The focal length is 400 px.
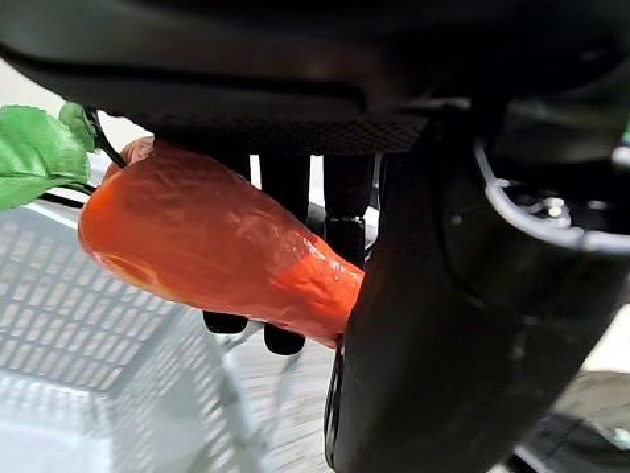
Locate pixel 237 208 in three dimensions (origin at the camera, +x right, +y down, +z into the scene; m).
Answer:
(-0.018, -0.006, 0.093)

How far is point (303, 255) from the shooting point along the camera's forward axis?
0.315 feet

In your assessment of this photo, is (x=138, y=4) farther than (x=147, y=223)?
No

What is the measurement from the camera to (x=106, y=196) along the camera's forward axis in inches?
3.51

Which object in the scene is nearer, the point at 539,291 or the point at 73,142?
the point at 539,291

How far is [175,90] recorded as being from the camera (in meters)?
0.066

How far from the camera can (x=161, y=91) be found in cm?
6.7

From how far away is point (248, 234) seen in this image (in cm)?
9.2

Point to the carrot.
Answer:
(214, 242)

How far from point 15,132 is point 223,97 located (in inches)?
2.65

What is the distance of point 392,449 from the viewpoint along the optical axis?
0.070m

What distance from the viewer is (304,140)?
0.268 ft

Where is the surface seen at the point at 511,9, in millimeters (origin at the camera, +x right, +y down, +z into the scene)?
(23, -26, 47)

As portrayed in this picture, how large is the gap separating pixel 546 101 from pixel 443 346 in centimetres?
3.6

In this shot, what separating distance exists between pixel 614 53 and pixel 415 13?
0.083 ft

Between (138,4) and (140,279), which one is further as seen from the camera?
(140,279)

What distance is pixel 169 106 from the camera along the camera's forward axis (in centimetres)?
7.1
